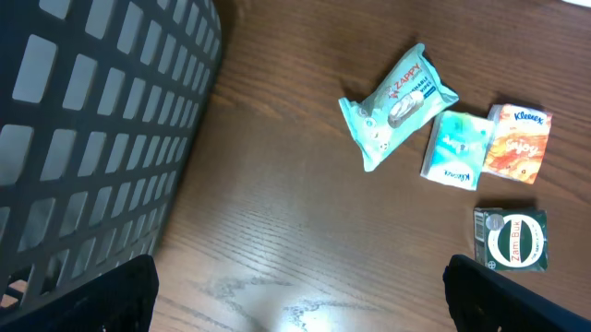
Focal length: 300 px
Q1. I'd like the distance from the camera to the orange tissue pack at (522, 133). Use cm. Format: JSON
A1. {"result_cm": 29.7}

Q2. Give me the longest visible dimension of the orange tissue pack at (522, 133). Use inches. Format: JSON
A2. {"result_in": 2.9}

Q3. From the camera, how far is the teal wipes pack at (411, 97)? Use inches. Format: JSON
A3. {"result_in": 11.7}

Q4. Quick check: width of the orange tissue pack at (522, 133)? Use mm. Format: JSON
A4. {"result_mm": 50}

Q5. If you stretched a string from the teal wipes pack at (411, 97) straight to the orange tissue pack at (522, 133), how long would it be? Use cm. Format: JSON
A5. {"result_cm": 11.7}

